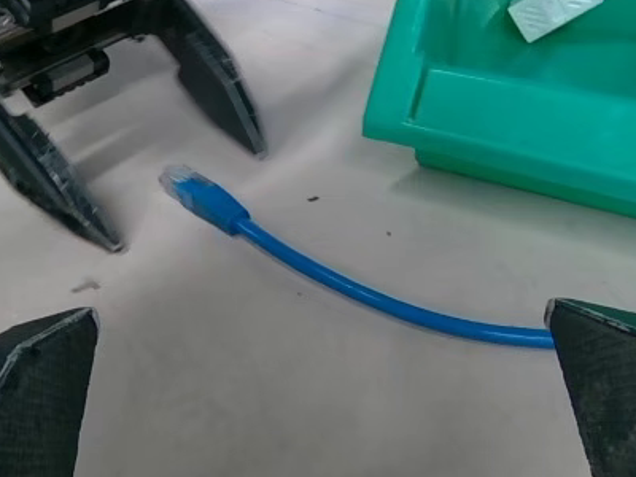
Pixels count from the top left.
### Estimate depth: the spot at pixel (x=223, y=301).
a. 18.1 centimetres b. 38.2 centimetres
a

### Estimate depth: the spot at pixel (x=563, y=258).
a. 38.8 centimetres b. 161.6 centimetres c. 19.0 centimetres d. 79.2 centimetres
c

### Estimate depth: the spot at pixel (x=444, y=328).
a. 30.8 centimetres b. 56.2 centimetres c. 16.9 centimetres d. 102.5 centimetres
c

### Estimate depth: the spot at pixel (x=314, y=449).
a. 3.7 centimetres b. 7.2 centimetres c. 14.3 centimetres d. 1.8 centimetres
c

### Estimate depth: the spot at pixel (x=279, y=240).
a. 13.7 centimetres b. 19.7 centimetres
b

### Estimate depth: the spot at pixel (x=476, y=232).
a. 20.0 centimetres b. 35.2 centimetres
a

